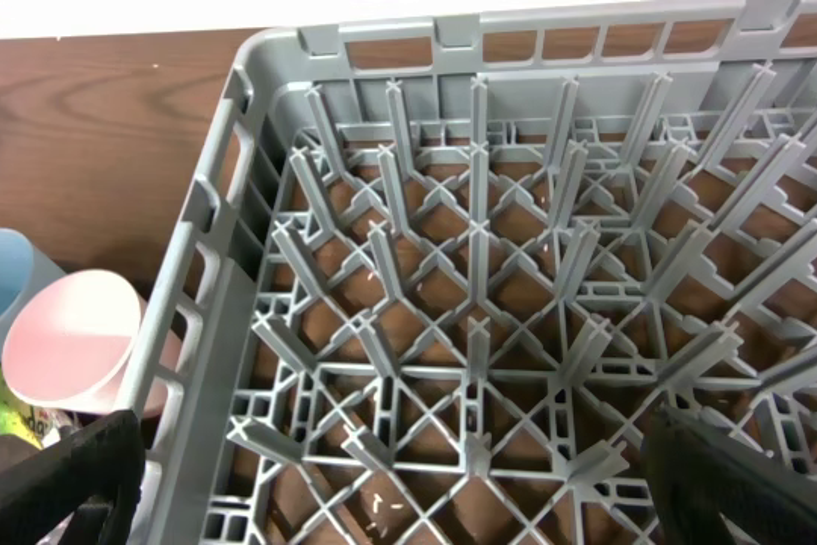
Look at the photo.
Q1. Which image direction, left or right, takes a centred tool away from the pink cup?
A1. right

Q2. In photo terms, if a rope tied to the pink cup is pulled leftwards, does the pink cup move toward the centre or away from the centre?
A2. away from the centre

